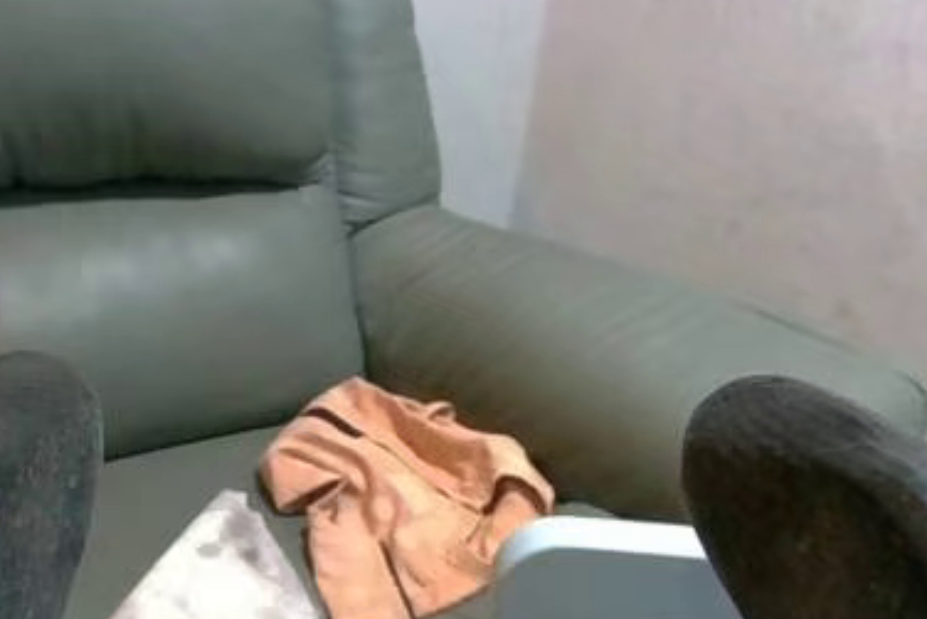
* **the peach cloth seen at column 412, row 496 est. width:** 19.9 centimetres.
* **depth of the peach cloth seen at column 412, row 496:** 85.2 centimetres.
